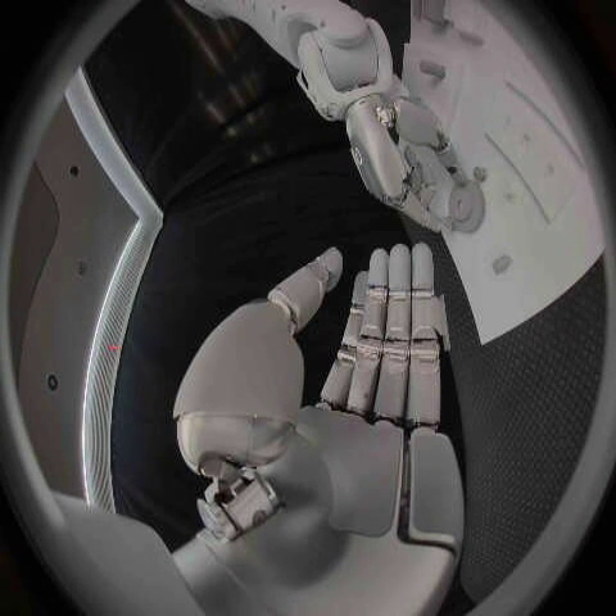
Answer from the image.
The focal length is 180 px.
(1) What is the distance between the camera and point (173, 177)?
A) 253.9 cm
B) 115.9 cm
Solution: B)
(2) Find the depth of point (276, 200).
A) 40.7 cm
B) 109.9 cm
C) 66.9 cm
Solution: B)
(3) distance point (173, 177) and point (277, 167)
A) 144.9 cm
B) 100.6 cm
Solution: B)
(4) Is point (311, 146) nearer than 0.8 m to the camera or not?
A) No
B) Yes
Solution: A)
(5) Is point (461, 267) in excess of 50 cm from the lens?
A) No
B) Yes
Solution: A)
